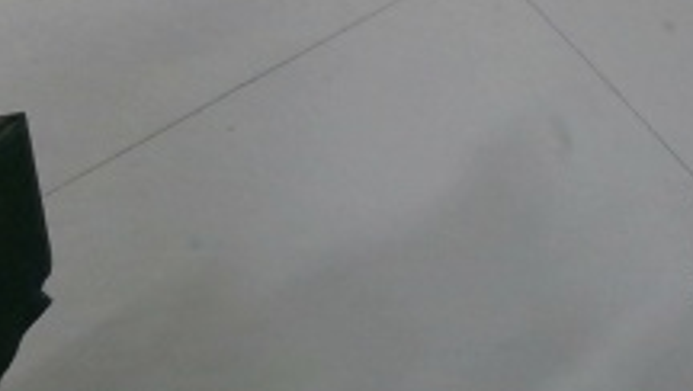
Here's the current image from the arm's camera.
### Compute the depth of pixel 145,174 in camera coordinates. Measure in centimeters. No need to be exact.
13 cm

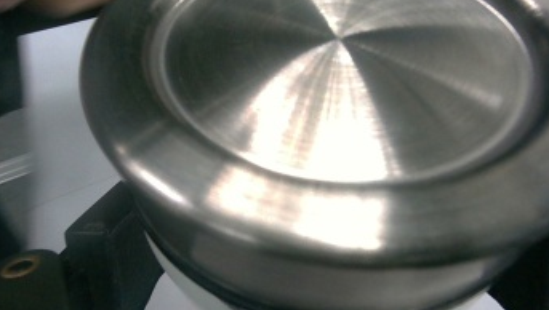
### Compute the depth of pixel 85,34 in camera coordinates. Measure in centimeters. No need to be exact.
38 cm

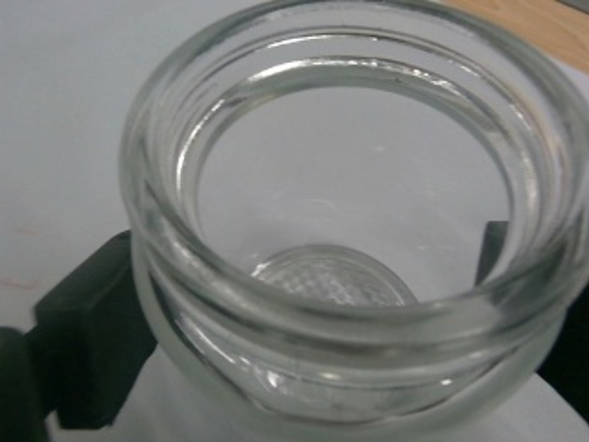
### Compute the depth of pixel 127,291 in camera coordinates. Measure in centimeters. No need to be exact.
7 cm

